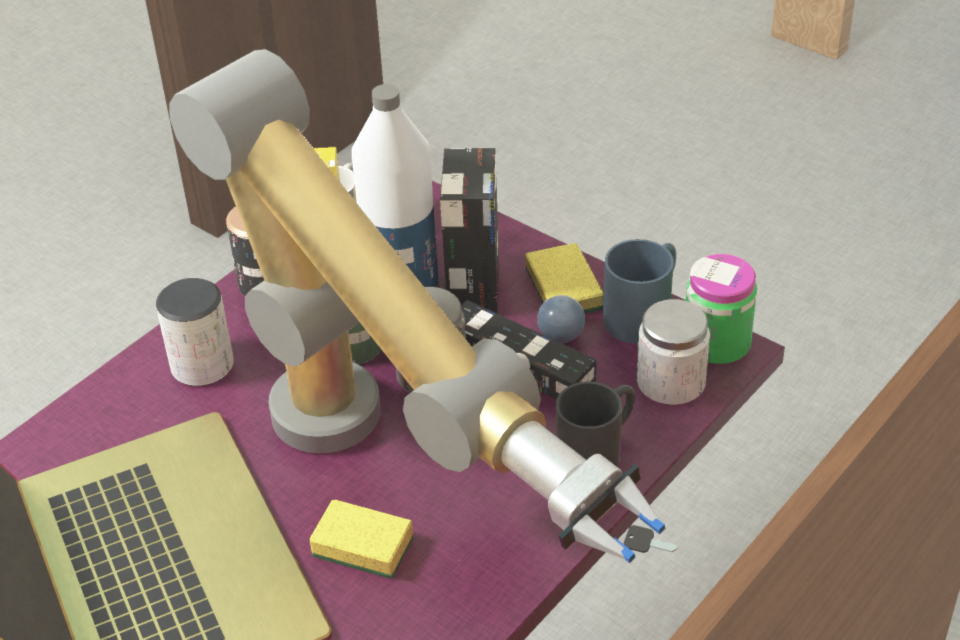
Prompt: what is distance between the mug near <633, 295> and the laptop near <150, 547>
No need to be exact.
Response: approximately 2 feet

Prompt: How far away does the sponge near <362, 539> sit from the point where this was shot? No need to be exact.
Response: approximately 5 feet

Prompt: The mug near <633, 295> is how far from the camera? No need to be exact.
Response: approximately 6 feet

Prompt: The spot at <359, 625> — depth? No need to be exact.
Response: approximately 5 feet

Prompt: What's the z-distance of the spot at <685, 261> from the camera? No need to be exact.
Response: approximately 11 feet

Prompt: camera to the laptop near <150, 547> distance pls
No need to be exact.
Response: approximately 5 feet

